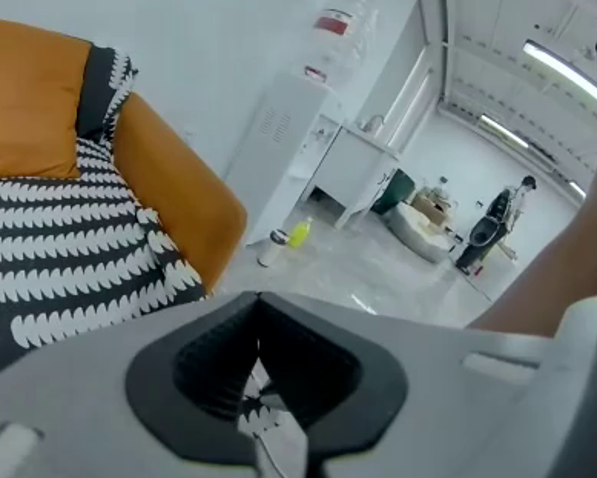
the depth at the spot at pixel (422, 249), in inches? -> 106.5 in
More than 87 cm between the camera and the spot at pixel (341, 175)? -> yes
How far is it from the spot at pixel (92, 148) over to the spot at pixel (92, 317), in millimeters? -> 484 mm
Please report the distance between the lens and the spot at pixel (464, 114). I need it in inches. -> 179.7 in
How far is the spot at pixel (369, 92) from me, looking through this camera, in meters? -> 1.814 m
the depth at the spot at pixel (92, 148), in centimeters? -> 43.4 cm
